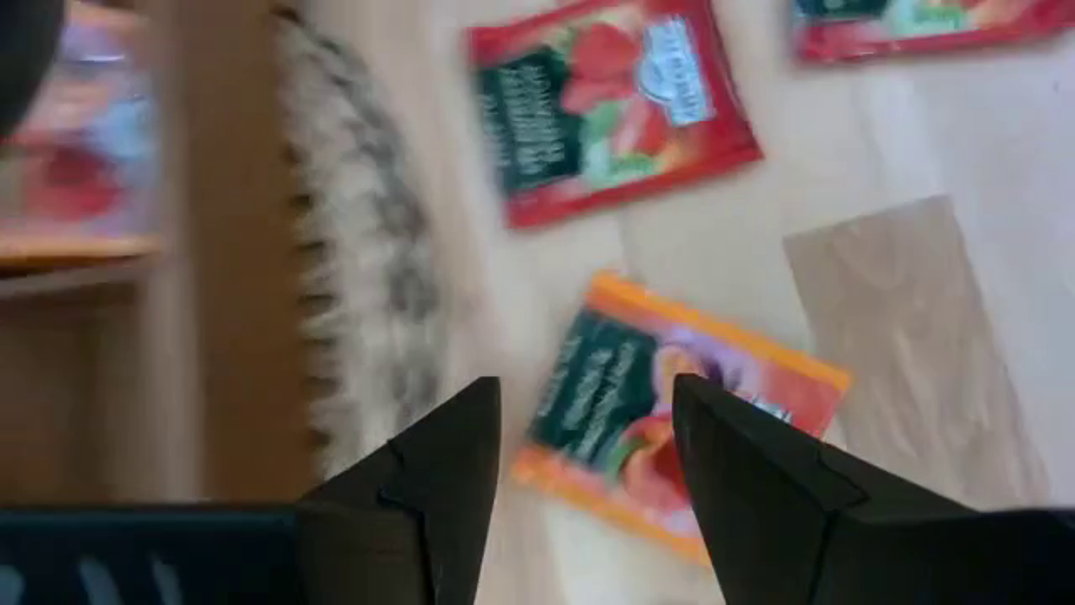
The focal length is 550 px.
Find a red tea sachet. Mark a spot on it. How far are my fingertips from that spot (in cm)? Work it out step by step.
Where the fingertips would meet: at (590, 403), depth ~ 11.0 cm
Red tea sachet: at (613, 120), depth ~ 15.9 cm
Forward = object depth - fingertip depth = 15.9 - 11.0 = 4.9 cm
Right of the fingertips ~ 1.1 cm
Down from the fingertips ~ -7.4 cm
Distance = sqrt(forward**2 + right**2 + down**2) = sqrt(4.9**2 + 1.1**2 + (-7.4)**2) = 8.9 cm
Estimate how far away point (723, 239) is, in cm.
15.6
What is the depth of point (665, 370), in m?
0.155
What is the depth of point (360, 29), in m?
0.176
